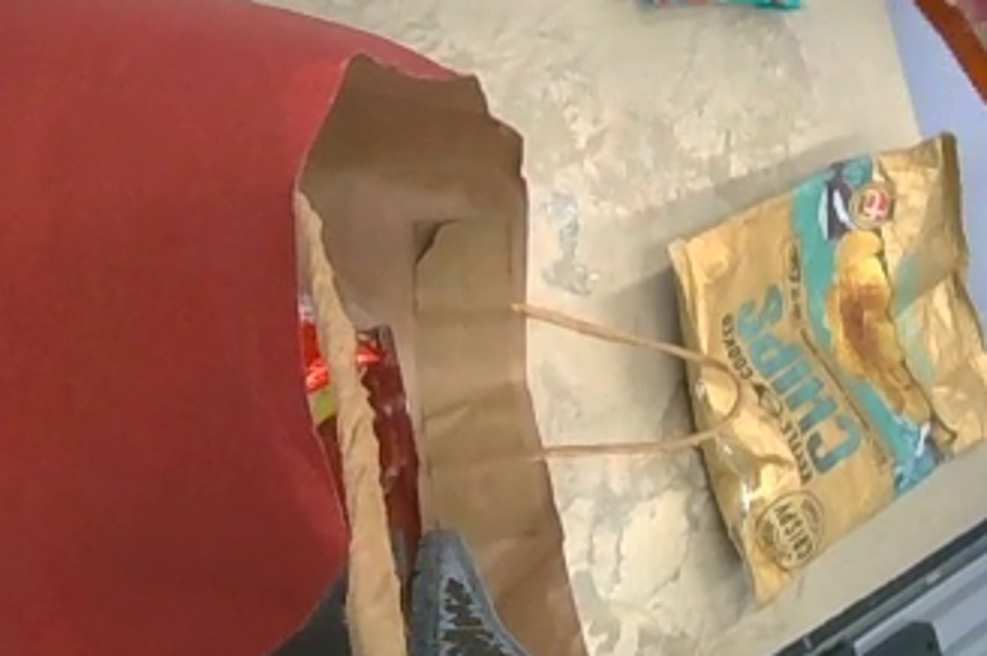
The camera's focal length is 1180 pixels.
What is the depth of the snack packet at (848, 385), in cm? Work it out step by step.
Real size ≈ 19.9 cm
Edge pixels: (802, 183), (876, 509)
Apparent size = sqrt((876 - 802)^2 + (509 - 183)^2) = 334 px
Depth = focal length * real size / apparent size = 1180 * 19.9 / 334 = 70.3 cm
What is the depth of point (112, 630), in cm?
19.7
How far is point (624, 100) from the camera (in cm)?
66.7
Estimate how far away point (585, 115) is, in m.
0.648
